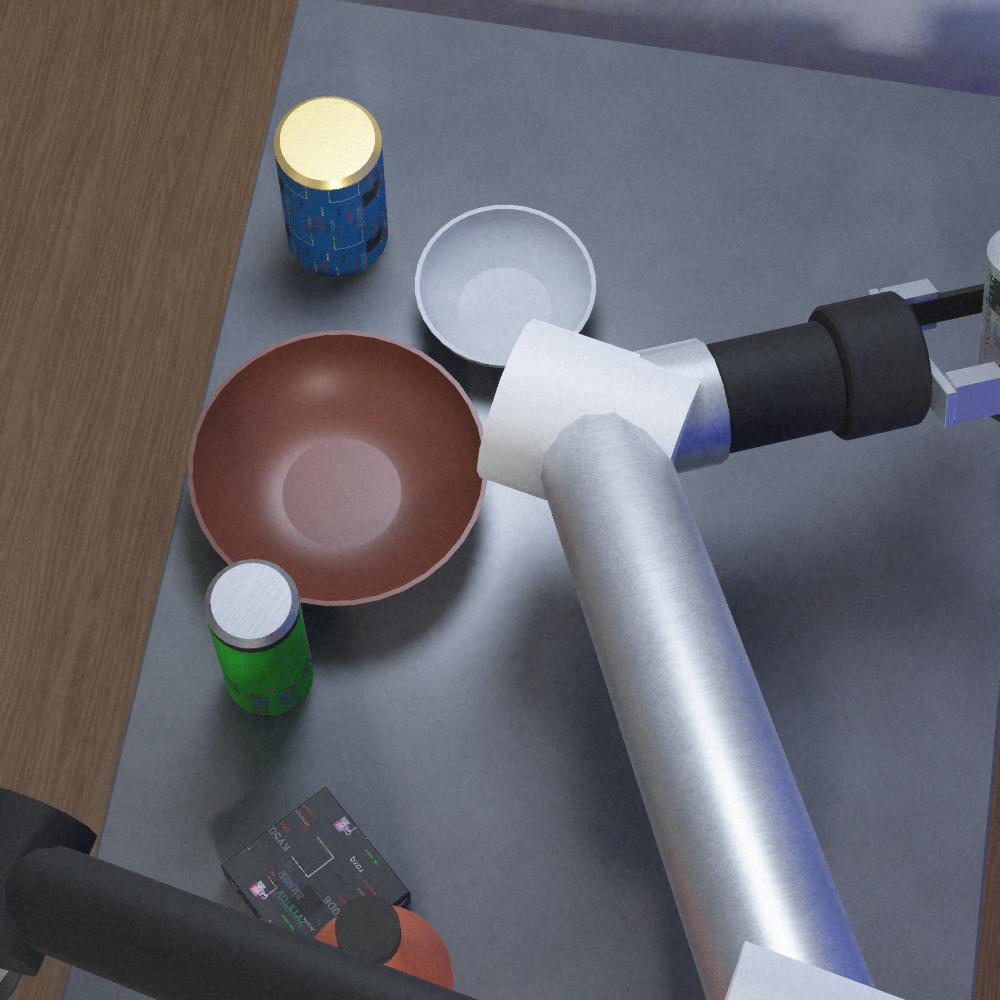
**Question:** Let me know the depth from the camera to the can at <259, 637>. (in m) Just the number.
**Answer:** 1.33

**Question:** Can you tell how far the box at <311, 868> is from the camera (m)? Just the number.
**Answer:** 1.39

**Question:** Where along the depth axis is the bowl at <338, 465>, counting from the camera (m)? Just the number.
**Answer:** 1.52

